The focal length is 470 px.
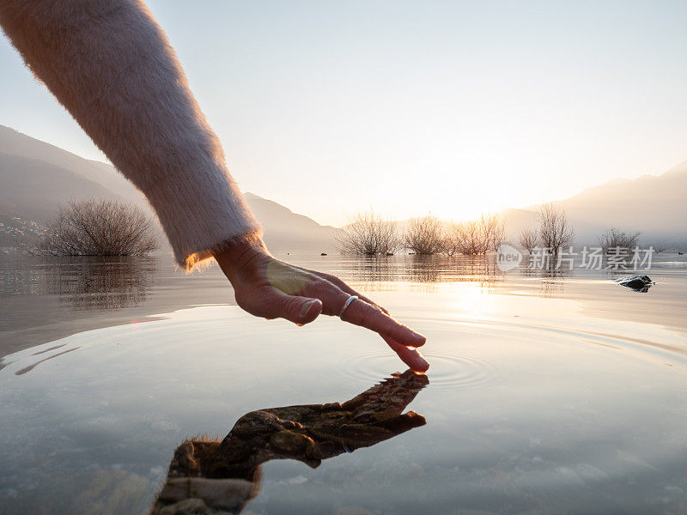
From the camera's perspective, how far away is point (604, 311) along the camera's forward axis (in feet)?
11.0

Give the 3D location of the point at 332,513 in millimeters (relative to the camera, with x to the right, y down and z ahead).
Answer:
(-17, 403, 732)

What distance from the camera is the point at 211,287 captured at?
16.7 ft

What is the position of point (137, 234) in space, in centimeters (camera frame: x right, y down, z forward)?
(-712, -79, 1611)

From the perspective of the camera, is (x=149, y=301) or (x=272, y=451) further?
(x=149, y=301)

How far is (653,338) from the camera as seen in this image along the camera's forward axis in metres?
2.31

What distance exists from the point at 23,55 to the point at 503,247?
69.3 feet

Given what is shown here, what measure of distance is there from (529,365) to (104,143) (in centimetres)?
158

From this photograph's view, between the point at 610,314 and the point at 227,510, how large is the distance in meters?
3.17

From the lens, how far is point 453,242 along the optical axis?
20453 millimetres

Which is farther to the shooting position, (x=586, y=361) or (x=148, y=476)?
(x=586, y=361)

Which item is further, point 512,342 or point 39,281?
point 39,281

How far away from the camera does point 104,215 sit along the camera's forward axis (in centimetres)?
1580

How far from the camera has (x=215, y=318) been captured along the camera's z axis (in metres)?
2.82

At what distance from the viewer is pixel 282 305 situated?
1187 mm

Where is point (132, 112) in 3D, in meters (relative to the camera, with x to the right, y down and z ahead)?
(-0.36, -0.25, 0.80)

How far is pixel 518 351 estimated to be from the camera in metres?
2.00

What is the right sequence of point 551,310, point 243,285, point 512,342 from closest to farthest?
point 243,285 < point 512,342 < point 551,310

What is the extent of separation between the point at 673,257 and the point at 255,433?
2182 centimetres

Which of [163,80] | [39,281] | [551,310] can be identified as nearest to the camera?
[163,80]

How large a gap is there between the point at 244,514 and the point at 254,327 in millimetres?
1875

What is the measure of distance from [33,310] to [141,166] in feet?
9.63

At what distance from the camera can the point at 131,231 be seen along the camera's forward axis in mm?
15984
